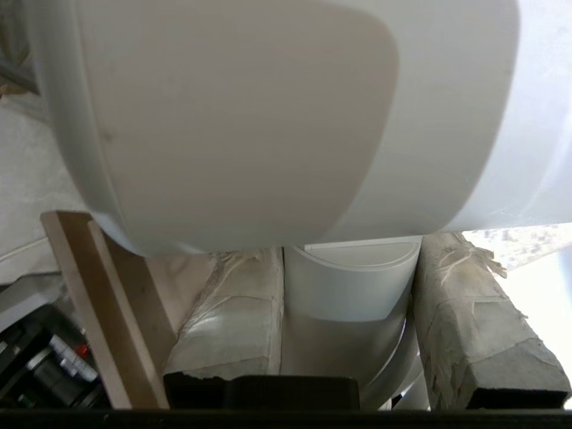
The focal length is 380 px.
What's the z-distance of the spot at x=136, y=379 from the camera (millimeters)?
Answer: 665
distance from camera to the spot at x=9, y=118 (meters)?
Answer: 0.971
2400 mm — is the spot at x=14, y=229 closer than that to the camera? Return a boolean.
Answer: True
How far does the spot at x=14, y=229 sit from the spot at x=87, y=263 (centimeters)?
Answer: 46.8
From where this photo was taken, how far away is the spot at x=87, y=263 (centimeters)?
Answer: 65.9
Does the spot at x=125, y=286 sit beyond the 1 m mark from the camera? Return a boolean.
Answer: False
